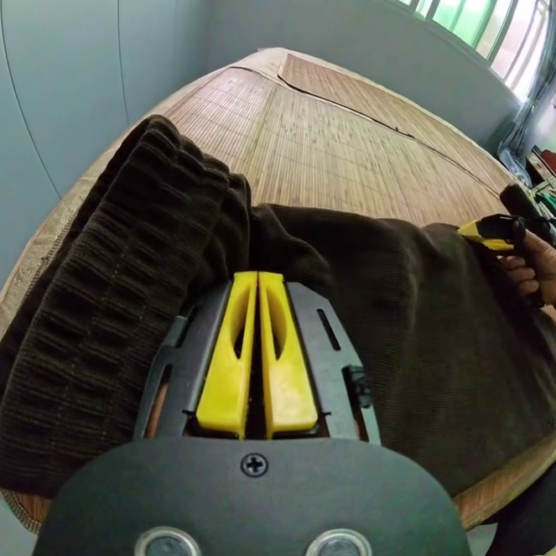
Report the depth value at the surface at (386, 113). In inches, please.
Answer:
Estimated at 27.6 inches.
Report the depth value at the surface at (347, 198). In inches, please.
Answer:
Estimated at 13.2 inches.
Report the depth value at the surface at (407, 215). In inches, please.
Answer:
Estimated at 14.4 inches.
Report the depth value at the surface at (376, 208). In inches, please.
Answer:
Estimated at 13.7 inches.
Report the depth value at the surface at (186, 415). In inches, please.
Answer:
Estimated at 2.3 inches.
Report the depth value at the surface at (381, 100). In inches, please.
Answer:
Estimated at 33.0 inches.
